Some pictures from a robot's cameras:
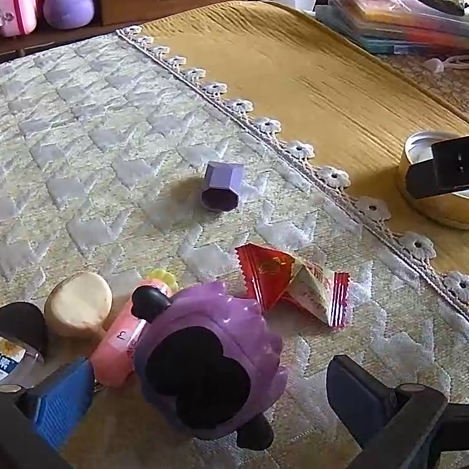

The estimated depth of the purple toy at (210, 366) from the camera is 13.6 cm.
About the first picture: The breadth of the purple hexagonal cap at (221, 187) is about 2.1 cm.
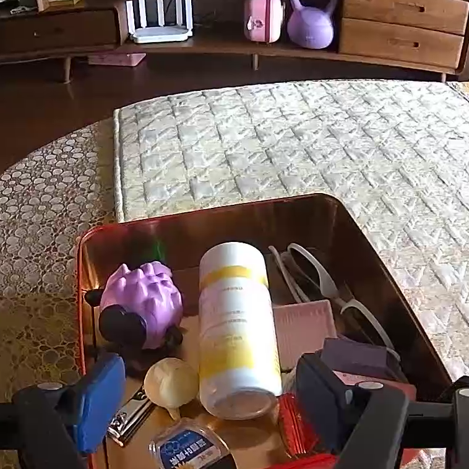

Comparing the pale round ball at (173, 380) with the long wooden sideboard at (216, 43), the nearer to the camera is the pale round ball.
